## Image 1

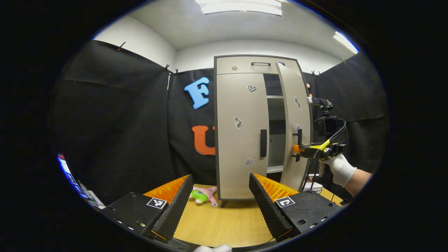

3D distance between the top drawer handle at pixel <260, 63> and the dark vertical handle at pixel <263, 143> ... 19 inches
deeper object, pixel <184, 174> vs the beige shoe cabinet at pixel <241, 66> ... Pixel <184, 174>
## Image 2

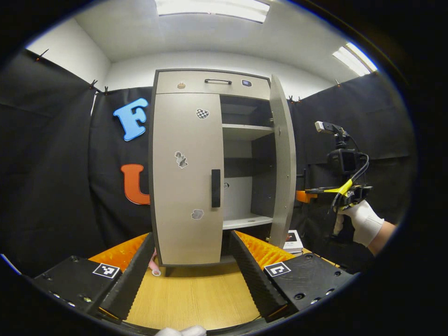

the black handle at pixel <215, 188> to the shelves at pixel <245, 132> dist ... 12 inches
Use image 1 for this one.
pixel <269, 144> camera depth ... 30 inches
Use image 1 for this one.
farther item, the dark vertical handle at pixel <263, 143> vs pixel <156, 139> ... Pixel <156, 139>
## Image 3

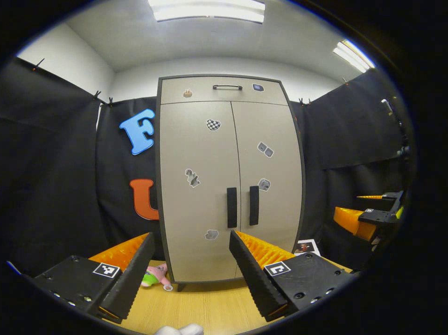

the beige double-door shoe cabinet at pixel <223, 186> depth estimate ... 18 inches
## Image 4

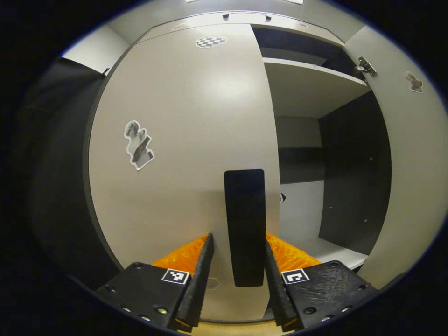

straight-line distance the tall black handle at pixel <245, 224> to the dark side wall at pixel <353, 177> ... 13 inches
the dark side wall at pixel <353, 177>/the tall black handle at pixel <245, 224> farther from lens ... The dark side wall
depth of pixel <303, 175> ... 17 inches
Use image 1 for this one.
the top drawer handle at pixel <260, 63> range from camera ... 20 inches
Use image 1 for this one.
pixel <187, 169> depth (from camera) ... 40 inches
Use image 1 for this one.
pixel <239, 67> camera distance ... 20 inches
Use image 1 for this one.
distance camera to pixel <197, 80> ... 40 inches
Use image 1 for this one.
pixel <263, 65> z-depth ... 20 inches
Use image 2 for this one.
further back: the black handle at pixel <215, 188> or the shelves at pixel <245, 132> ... The shelves
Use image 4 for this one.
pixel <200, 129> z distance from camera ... 6 inches
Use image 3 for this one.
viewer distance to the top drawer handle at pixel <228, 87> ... 20 inches
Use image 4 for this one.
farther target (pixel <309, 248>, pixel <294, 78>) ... Pixel <309, 248>
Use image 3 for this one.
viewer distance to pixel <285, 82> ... 56 inches
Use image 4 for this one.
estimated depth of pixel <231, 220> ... 4 inches
